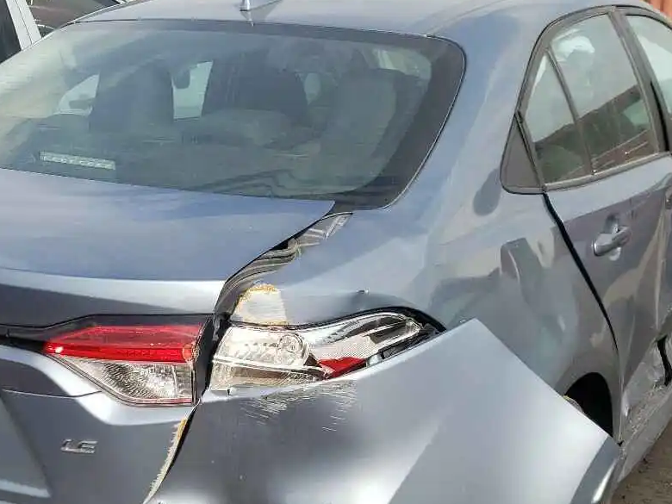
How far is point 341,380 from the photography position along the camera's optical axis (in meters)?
1.82

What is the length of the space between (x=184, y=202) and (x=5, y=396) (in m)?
0.54

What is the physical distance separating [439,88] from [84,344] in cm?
110

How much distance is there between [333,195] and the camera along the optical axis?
2.21 metres

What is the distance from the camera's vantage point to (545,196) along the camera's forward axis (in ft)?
8.25

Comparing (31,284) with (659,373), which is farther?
(659,373)

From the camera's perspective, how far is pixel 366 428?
6.00 ft

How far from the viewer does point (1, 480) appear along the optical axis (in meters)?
1.90

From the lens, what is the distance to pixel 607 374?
274cm

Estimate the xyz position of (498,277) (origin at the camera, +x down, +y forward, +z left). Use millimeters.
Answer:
(54, 2209, -333)

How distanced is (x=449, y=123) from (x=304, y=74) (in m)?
0.44

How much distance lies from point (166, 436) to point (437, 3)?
5.14 feet

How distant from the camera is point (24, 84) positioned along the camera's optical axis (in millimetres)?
3000

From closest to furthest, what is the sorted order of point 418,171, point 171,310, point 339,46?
point 171,310 < point 418,171 < point 339,46

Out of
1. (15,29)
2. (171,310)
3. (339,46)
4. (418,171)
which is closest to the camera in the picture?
(171,310)

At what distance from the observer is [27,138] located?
264cm

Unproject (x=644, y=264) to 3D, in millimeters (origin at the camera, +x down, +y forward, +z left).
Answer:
(35, 2971, -844)

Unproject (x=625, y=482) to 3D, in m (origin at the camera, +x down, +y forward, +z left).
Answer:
(0.79, 3.65, -0.98)

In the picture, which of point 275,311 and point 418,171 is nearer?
point 275,311

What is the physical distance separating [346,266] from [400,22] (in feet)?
3.43

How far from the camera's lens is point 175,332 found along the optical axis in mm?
1787

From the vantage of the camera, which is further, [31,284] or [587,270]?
[587,270]

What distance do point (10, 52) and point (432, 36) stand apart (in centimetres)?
338
